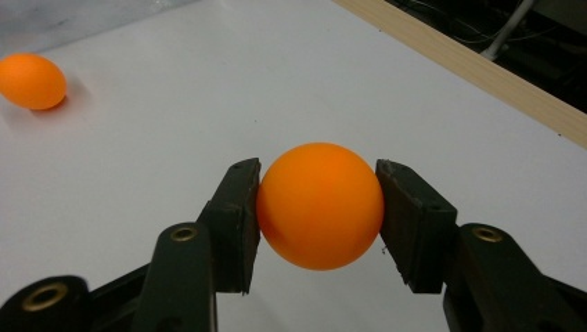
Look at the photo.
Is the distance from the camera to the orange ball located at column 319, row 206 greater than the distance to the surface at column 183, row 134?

no

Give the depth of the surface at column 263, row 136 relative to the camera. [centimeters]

23.8 centimeters

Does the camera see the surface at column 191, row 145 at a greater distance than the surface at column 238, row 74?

no

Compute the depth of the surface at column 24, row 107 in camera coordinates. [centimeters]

21.9 centimeters

